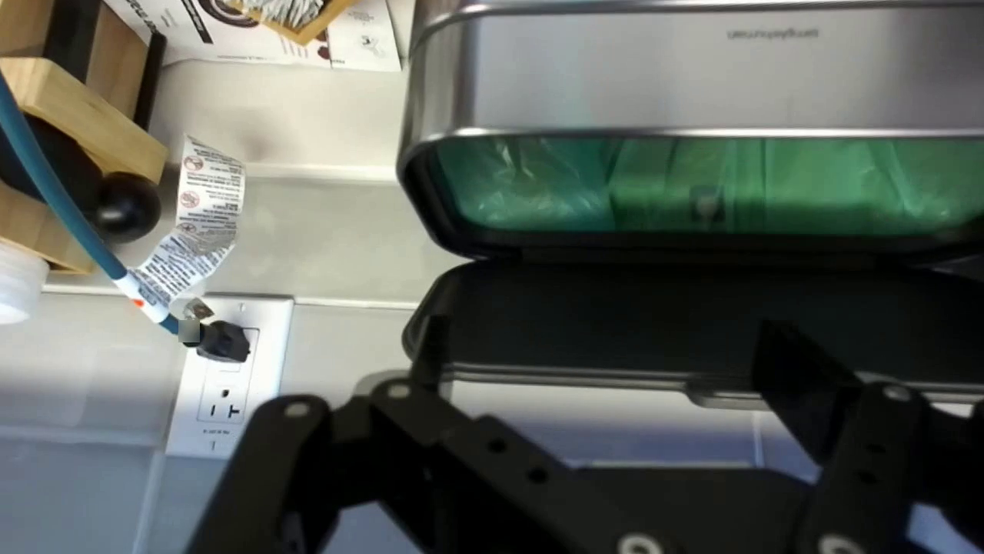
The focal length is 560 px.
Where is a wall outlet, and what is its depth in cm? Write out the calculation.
Pixel: (224, 389)
Endpoints: (184, 366), (279, 388)
Apparent span = √((279 − 184)² + (388 − 366)²) = 98 px
Actual span ≈ 7.0 cm
Distance from the camera = focal length × actual span / apparent span = 560 × 7.0 / 98 = 40.0 cm
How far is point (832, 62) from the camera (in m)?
0.163
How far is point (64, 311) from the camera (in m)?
0.419
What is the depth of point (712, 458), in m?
0.363
